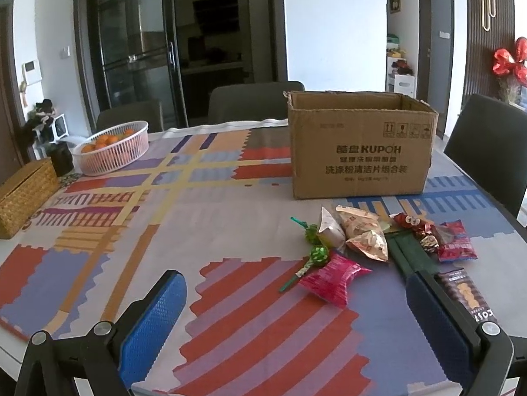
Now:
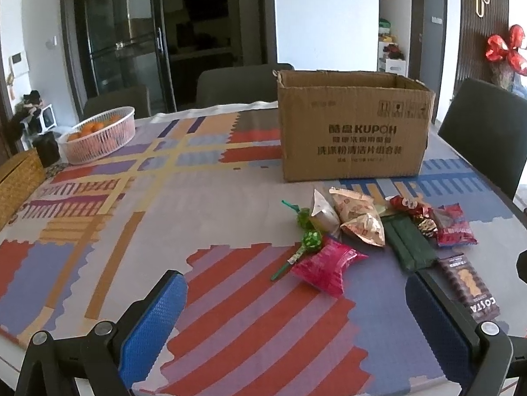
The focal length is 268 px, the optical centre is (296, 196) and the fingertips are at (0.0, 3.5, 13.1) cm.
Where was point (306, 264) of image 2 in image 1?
[313, 277]
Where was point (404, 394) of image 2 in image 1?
out of view
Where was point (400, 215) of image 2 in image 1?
[404, 231]
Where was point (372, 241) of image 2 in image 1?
[376, 256]
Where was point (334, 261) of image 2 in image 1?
[339, 274]
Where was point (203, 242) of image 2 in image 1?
[216, 255]
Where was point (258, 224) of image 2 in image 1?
[268, 239]
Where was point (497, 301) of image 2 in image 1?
[495, 313]
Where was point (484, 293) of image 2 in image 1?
[482, 305]
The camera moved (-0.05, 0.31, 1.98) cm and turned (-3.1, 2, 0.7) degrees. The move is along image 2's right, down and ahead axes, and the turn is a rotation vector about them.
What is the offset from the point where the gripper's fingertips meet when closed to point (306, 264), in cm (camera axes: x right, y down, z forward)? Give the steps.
Match in image 1: (313, 277)
Lens distortion: small
Corrected for the turn = (313, 277) rotated by (3.1, -2, -0.7) degrees = (304, 261)
Disparity in y = 261 - 264 = -3 px, too small to triangulate
Depth by eye ≈ 26.0 cm
Right of the camera = (x - centre x) · depth / focal length = (306 - 296) · 26.0 / 268 = 1.0 cm
Down from the camera = (y - centre y) · depth / focal length = (264 - 196) · 26.0 / 268 = 6.6 cm
Offset = (right, down, depth) - fingertips = (1.0, 6.6, 26.0) - (0.0, 3.5, 13.1) = (1.0, 3.1, 12.9) cm
Between the fingers? no
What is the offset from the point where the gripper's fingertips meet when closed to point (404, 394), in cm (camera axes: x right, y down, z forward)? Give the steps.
Match in image 1: out of view, so can't triangulate
Depth by eye ≈ 16.0 cm
Right of the camera ≈ 8.8 cm
Down from the camera ≈ 16.1 cm
Offset = (right, down, depth) - fingertips = (8.8, 16.1, 16.0) - (0.0, 3.5, 13.1) = (8.8, 12.6, 2.9) cm
Between the fingers? no
